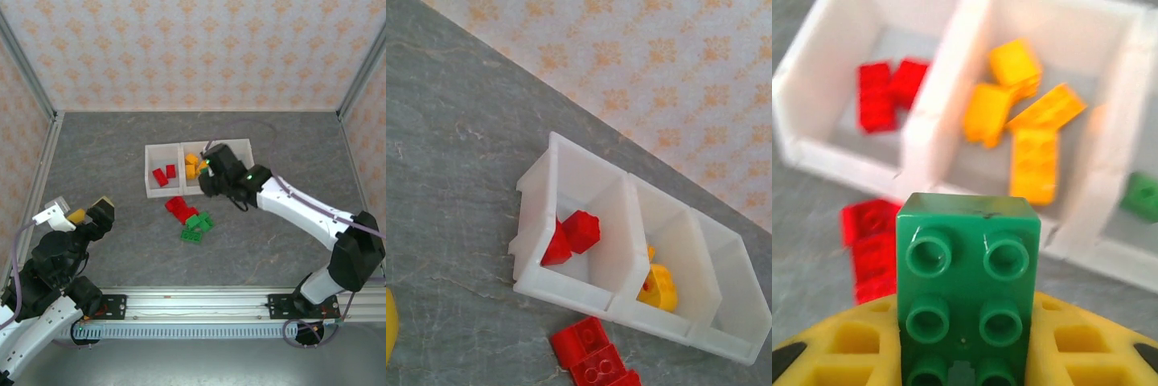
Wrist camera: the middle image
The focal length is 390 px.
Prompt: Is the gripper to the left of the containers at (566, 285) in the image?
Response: nope

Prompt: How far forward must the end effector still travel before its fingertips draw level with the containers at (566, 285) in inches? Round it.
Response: 9

